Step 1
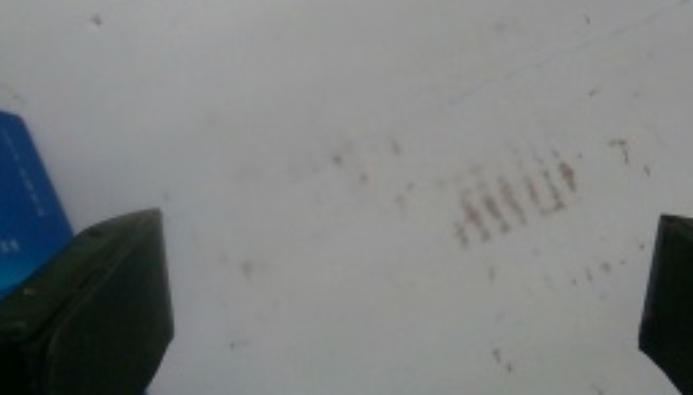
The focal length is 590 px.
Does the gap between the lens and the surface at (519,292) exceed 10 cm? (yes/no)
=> yes
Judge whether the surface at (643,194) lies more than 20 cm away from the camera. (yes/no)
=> yes
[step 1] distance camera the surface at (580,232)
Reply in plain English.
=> The distance from the camera to the surface at (580,232) is 32 cm.
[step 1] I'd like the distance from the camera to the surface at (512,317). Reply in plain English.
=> Measured from the camera, the surface at (512,317) is 32 cm away.
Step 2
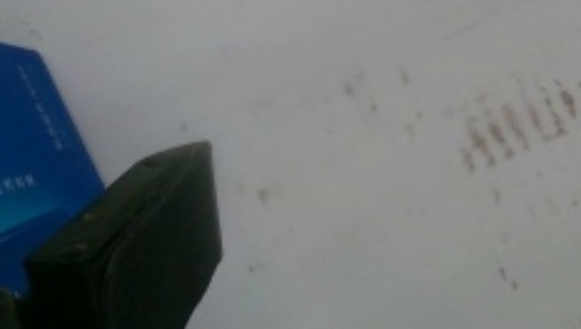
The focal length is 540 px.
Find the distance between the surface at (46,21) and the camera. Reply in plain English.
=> The picture puts the surface at (46,21) at a depth of 32 cm.
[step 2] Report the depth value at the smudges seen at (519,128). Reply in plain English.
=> The smudges seen at (519,128) lie at roughly 29 cm from the camera.
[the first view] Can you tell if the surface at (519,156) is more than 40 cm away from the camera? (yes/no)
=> no
